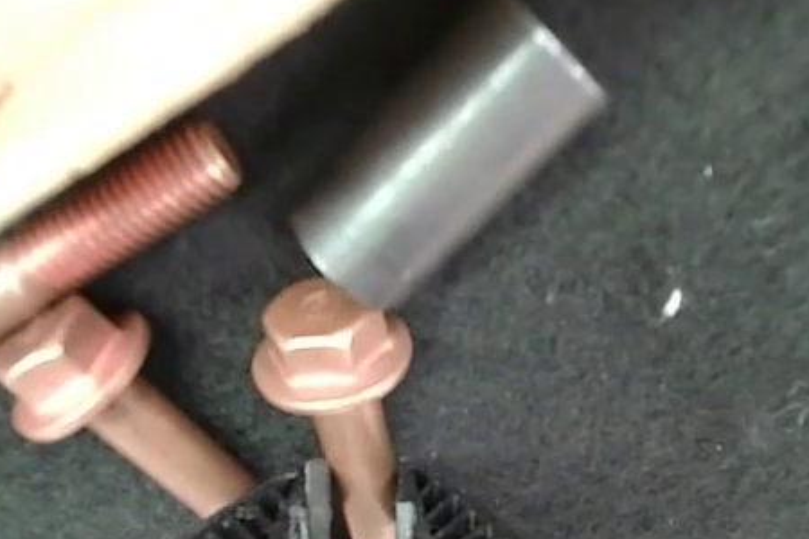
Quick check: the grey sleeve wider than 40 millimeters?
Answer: No
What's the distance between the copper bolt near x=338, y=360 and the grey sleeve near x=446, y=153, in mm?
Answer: approx 28 millimeters
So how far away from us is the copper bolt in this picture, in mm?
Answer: 99 millimeters or so.
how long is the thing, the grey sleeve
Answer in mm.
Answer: Roughly 36 millimeters.
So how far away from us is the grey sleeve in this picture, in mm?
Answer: The grey sleeve sits about 88 millimeters away.
